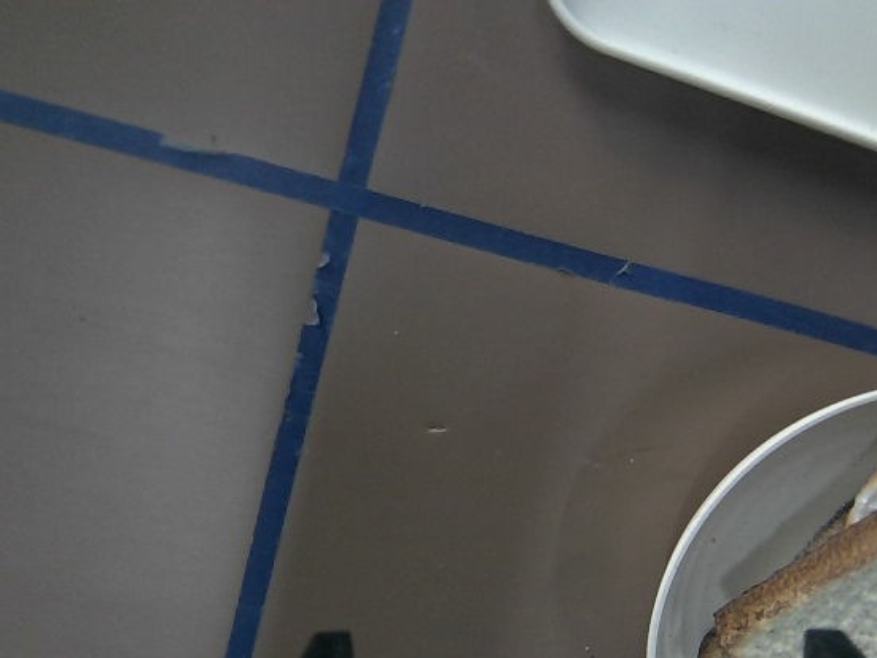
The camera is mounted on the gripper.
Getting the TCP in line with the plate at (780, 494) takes 8.6 centimetres to the right and 0.5 centimetres up.
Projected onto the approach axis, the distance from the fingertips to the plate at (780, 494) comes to 11.3 centimetres.
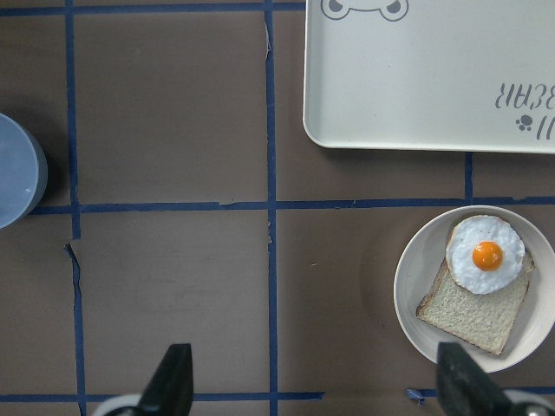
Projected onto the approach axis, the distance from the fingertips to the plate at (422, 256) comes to 32.6 centimetres.
